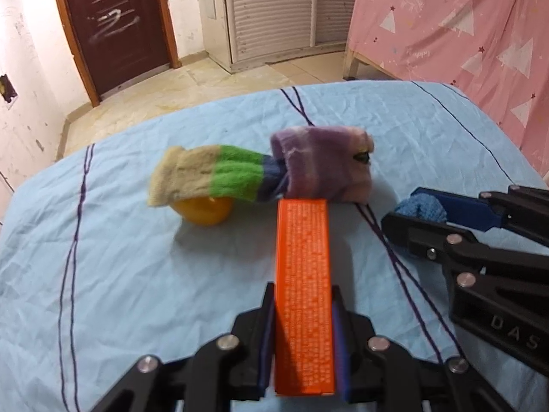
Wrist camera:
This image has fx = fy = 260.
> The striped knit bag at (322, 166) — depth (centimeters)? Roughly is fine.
13
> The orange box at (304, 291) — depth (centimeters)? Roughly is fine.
11
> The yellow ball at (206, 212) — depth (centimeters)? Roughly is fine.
13
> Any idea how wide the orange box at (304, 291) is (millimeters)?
23
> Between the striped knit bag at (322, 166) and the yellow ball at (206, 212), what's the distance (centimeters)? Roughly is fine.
6
